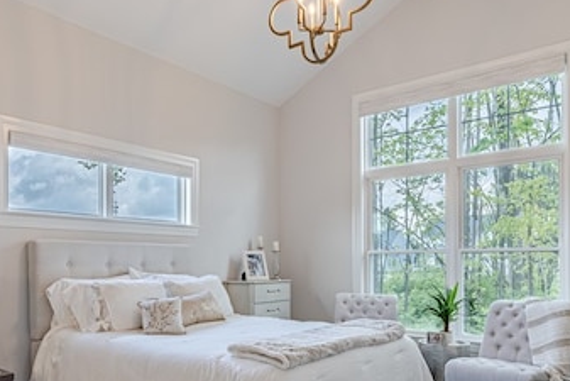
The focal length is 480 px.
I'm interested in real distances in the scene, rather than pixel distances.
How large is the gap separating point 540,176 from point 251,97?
300cm

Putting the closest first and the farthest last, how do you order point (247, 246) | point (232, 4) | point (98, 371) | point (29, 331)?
point (98, 371)
point (29, 331)
point (232, 4)
point (247, 246)

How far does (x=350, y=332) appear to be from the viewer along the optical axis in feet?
9.28

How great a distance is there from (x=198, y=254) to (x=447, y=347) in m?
2.49

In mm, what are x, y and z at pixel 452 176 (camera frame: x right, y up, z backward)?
(1612, 99, -5050)

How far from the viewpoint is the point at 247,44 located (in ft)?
16.6

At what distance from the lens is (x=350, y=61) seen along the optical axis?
18.8 feet

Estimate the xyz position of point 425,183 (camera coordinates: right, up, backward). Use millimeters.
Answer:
(1416, 38, -5259)

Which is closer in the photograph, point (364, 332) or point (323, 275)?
point (364, 332)

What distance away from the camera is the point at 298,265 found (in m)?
5.82

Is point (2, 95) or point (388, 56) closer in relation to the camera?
point (2, 95)

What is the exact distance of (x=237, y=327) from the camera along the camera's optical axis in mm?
3344

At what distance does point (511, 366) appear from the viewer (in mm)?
3718

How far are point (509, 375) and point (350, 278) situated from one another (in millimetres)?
2092

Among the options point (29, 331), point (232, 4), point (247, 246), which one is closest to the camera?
point (29, 331)

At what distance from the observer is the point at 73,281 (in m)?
3.27

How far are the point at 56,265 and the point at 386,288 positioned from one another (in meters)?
3.43

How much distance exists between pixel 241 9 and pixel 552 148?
2.99m

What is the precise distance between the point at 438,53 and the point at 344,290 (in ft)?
8.46

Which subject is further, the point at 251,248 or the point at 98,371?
the point at 251,248

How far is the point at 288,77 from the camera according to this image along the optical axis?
578cm

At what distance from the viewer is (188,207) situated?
15.7 ft

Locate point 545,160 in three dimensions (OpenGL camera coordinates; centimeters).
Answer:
(224, 23, -460)
